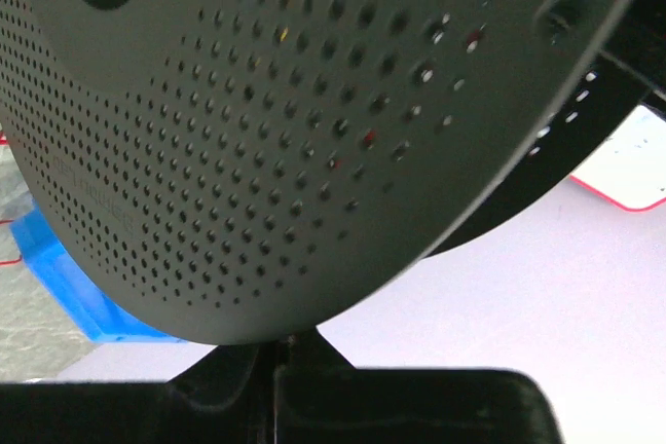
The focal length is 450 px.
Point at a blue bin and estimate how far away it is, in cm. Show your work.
Pixel: (107, 324)
Edges: (10, 226), (137, 341)
Size in the image = √((137 − 10)² + (341 − 226)²) = 171 px
Real size ≈ 12.7 cm
Depth = focal length × real size ÷ size in the image = 450 × 12.7 ÷ 171 = 33.4 cm
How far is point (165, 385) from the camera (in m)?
0.035
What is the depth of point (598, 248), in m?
0.636
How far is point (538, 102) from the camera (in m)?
0.053
